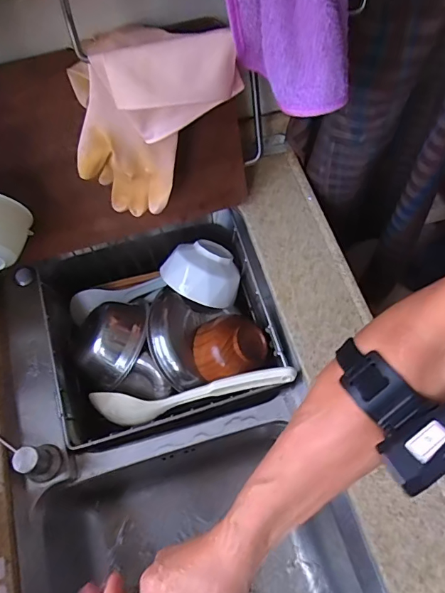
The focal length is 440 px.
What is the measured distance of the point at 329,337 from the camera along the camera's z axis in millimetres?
578

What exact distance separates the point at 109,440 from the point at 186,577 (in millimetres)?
258

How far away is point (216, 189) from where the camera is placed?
617 mm

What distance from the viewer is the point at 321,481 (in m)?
0.329

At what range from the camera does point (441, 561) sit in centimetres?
48.0

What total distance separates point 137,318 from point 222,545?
37.0 centimetres

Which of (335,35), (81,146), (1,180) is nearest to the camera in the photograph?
(335,35)

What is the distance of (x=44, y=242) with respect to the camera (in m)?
0.605

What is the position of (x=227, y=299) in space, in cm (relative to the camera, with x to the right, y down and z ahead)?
(0.8, 0.5, 65.2)

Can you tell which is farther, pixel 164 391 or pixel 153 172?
pixel 164 391

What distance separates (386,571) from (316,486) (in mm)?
238

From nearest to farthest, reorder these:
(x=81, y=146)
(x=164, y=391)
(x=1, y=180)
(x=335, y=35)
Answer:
(x=335, y=35) < (x=81, y=146) < (x=1, y=180) < (x=164, y=391)

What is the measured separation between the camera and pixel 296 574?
65.5cm

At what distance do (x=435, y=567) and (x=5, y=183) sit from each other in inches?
26.07

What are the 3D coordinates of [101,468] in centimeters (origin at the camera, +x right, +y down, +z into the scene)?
(-15.3, 21.7, 55.6)

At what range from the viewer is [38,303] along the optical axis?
634 millimetres

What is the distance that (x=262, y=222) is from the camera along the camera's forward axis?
658 millimetres

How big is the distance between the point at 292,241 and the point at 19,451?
1.459 feet

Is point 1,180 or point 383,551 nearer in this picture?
point 383,551

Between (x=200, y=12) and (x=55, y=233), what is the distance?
1.079ft

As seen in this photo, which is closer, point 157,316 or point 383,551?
point 383,551

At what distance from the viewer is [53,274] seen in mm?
702

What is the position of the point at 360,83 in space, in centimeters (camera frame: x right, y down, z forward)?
(16.3, -25.1, 52.0)
